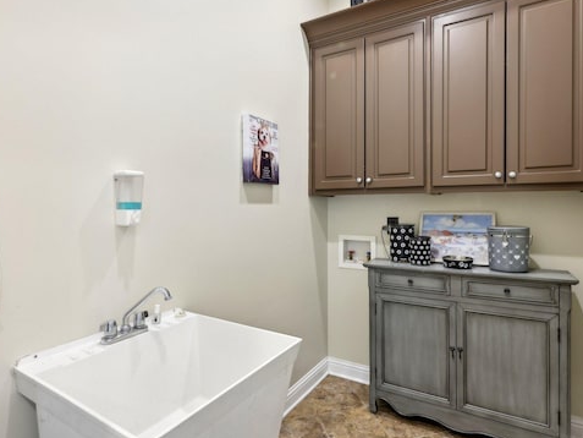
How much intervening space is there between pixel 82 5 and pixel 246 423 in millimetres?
1606

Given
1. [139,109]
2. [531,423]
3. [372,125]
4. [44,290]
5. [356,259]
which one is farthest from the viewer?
[356,259]

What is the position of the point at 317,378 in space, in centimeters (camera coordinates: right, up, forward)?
(21, -127, 271)

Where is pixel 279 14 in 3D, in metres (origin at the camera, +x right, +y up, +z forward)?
(-0.08, 1.39, 2.27)

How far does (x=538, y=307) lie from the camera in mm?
1794

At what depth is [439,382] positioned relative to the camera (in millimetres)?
2068

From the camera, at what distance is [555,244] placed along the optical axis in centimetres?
208

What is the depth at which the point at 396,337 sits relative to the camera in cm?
220

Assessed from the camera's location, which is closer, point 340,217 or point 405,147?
point 405,147

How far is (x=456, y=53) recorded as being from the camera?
6.72ft

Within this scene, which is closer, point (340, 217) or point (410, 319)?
point (410, 319)

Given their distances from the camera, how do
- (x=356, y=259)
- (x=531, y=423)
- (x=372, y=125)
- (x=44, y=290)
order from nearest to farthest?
(x=44, y=290) → (x=531, y=423) → (x=372, y=125) → (x=356, y=259)

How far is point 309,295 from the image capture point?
2643 millimetres

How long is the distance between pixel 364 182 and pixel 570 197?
1.25 m

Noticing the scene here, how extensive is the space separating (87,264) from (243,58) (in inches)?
55.9

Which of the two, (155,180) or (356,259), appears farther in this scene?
(356,259)

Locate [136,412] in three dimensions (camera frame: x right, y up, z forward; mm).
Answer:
(-571, -714, 1263)

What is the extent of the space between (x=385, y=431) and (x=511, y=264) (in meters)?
1.26

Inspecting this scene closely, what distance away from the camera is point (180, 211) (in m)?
1.65

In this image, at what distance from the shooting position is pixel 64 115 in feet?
3.99

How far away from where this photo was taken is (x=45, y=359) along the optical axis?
115 centimetres

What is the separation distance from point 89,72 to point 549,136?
2.26 metres

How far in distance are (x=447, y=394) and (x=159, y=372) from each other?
5.52ft
